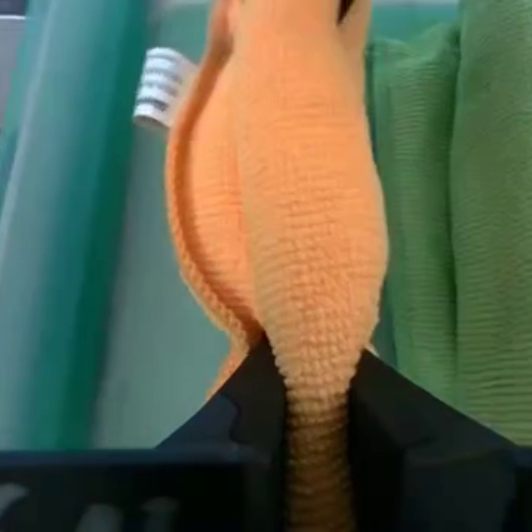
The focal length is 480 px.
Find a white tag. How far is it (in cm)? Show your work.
Position in the image: (169, 70)
Endpoints: (155, 126), (174, 51)
Apparent span = √((174 - 155)² + (126 - 51)²) = 77 px
Actual span ≈ 2.3 cm
Depth = focal length × actual span / apparent span = 480 × 2.3 / 77 = 14.3 cm
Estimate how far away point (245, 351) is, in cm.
9.8
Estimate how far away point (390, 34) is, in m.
0.189
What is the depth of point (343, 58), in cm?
10.5
